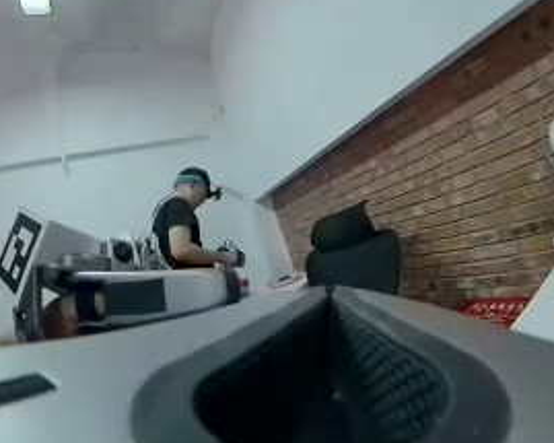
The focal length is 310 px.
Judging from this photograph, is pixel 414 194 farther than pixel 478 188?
Yes

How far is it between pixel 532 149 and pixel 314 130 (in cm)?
109.1

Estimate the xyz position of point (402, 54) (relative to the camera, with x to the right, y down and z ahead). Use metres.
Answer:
(0.453, -0.596, 0.954)

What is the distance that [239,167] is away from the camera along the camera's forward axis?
2.827 metres

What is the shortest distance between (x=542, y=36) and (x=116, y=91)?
10.141ft

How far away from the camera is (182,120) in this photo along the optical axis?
2747 mm

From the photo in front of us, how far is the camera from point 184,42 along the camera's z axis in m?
2.776

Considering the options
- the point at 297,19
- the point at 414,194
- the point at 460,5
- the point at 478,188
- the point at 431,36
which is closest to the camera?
the point at 460,5

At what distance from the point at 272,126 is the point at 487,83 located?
4.723 feet

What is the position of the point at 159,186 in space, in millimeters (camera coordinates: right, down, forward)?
(-995, -267, 2612)

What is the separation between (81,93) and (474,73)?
3024mm

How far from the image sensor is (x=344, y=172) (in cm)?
171.9

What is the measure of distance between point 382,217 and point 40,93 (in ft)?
9.796

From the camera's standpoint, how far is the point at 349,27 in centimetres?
114.5

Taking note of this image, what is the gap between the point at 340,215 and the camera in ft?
4.456

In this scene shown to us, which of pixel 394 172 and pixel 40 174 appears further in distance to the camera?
pixel 40 174

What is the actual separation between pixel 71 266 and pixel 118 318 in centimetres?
5.1

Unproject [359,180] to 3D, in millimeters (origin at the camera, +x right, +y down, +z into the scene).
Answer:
(441, -213, 1628)

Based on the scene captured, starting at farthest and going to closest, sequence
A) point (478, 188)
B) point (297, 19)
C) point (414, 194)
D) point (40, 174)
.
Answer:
point (40, 174) → point (297, 19) → point (414, 194) → point (478, 188)

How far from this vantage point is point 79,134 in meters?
2.439

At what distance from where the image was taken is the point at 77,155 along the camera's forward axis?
241.9 centimetres

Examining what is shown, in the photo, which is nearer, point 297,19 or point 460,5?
point 460,5

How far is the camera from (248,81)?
2226 mm
